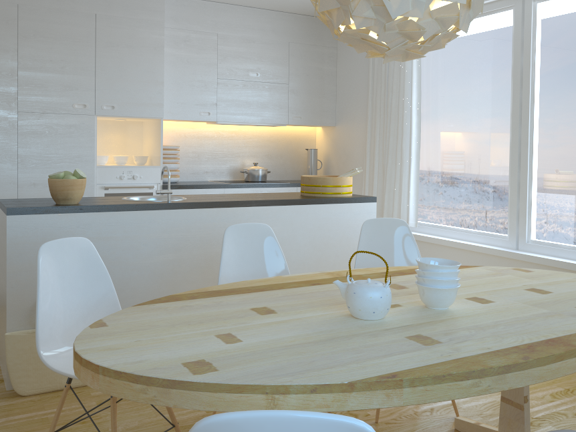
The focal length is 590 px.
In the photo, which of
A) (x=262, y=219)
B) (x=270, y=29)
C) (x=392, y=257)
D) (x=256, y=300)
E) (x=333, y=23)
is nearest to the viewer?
(x=333, y=23)

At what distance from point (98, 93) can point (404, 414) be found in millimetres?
3525

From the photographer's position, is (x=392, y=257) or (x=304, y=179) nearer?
(x=392, y=257)

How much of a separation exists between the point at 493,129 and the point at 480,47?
0.69m

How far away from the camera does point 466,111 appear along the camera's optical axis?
4.91m

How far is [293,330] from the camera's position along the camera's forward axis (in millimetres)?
1776

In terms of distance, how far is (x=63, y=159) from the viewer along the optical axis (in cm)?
482

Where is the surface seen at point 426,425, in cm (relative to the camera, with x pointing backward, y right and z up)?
(-283, 64, -96)

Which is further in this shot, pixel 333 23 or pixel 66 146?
pixel 66 146

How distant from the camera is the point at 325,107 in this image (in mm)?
6297

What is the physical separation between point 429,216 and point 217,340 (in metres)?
3.98

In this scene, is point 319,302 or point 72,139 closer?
point 319,302

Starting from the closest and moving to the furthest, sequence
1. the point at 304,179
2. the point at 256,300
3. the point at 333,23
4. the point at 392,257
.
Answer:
the point at 333,23
the point at 256,300
the point at 392,257
the point at 304,179

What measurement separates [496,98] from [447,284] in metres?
3.08

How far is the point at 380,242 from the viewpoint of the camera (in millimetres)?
3274

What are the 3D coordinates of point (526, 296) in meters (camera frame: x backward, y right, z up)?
(-2.27, 0.89, -0.30)

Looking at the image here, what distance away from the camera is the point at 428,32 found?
192 centimetres

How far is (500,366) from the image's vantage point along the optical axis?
1523 mm

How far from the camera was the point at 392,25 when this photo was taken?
6.16ft

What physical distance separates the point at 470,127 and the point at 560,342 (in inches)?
135

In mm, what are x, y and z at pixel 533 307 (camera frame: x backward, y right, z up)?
(-2101, 851, -315)

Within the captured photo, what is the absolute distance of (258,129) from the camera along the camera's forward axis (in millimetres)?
6354

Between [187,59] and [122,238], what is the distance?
8.75 feet
